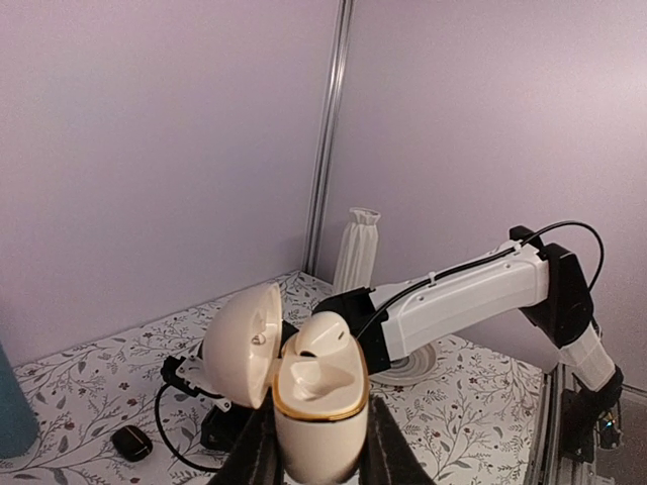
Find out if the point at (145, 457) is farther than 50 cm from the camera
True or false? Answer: False.
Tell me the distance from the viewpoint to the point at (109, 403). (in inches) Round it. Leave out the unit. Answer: 16
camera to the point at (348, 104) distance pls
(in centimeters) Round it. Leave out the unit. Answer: 87
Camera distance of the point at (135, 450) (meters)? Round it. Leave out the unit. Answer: 0.33
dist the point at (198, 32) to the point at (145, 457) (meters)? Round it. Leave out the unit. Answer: 0.68
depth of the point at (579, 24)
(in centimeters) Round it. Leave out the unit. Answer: 49
